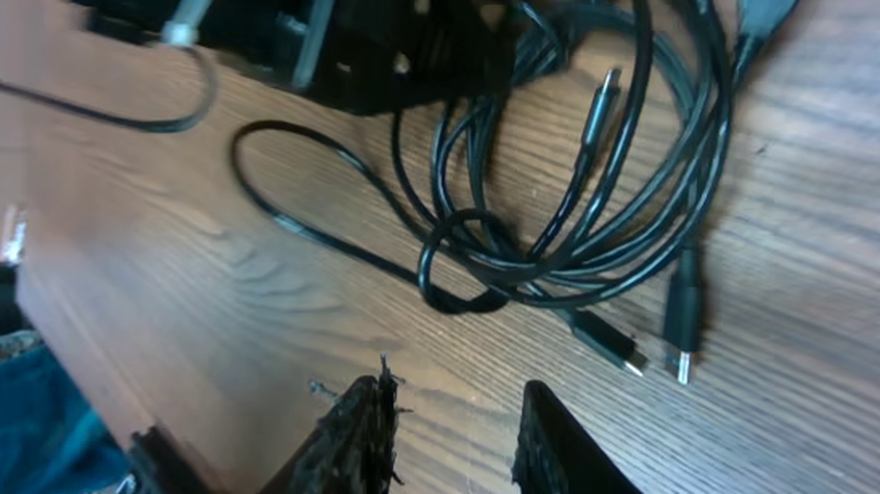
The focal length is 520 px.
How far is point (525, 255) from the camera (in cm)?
23.3
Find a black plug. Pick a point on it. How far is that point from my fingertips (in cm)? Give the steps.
Where the fingertips would meet: pixel (459, 405), depth: about 9.5 cm
Black plug: pixel (684, 303), depth: about 18.8 cm
Forward = object depth - fingertip depth = 18.8 - 9.5 = 9.3 cm
Right of the fingertips: about 8.1 cm
Down from the fingertips: about -0.2 cm
Total distance = sqrt(forward^2 + right^2 + down^2) = sqrt(9.3^2 + 8.1^2 + (-0.2)^2) = 12.3 cm
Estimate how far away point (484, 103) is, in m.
0.238
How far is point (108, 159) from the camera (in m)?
0.504
